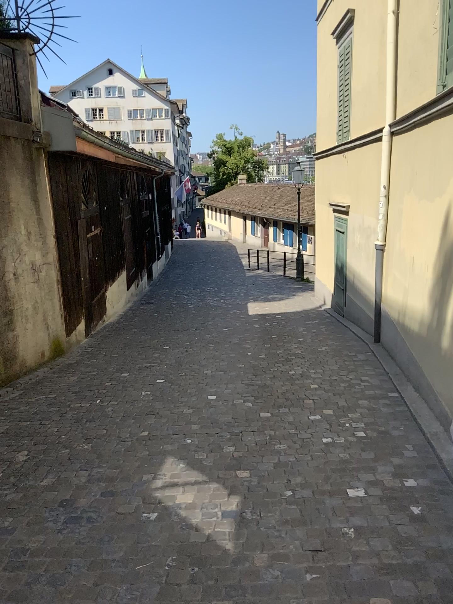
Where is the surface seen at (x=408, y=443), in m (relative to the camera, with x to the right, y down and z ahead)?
(1.27, 1.01, 3.54)

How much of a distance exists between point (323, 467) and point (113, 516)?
1.34 m

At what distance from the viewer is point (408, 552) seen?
2.34m

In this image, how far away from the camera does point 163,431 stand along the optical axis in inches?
160

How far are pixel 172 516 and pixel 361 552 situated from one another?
101 centimetres

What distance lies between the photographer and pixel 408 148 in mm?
4883

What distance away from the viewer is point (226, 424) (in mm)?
4160

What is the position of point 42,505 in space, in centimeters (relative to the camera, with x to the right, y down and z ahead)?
(-110, 122, 299)

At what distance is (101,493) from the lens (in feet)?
10.1

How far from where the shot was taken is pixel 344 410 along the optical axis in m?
4.31

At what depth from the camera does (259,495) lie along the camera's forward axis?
2.93m

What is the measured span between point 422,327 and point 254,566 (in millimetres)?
2897

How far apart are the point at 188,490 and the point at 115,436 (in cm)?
120

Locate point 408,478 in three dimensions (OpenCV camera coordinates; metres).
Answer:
(1.09, 1.07, 3.03)

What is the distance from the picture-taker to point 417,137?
458 centimetres

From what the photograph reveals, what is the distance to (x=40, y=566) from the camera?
239 centimetres
